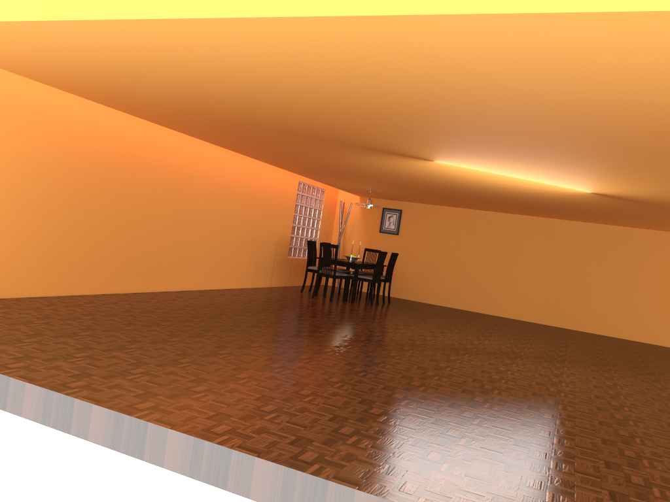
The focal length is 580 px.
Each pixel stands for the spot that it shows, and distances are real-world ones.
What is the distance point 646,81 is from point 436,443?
1829 millimetres

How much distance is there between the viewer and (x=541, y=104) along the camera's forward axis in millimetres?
2968

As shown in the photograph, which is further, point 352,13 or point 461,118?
point 461,118

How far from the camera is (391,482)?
220 cm

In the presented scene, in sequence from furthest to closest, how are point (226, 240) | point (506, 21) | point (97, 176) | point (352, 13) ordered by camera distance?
1. point (226, 240)
2. point (97, 176)
3. point (352, 13)
4. point (506, 21)

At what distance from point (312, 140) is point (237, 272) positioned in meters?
3.33

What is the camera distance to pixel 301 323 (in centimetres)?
574

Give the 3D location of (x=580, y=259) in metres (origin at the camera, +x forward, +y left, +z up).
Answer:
(9.19, -3.89, -0.14)

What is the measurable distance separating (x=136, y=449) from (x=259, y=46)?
1.87m

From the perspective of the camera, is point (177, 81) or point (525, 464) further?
point (177, 81)

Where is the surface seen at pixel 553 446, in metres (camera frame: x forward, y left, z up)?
(2.94, -1.10, -0.99)

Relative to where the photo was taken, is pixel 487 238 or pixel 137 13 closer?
pixel 137 13

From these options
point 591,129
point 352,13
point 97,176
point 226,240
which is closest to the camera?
point 352,13

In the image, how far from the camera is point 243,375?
3441 millimetres

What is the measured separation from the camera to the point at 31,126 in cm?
478

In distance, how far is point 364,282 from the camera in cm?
1057

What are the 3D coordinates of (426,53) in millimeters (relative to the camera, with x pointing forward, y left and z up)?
(2458, -387, 836)

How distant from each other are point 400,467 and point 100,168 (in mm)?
4351

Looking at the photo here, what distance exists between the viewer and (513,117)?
3.31m

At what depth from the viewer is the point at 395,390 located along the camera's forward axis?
3616 mm

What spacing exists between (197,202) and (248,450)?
5.03 meters

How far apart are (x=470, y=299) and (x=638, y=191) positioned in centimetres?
473

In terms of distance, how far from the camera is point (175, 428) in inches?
95.5
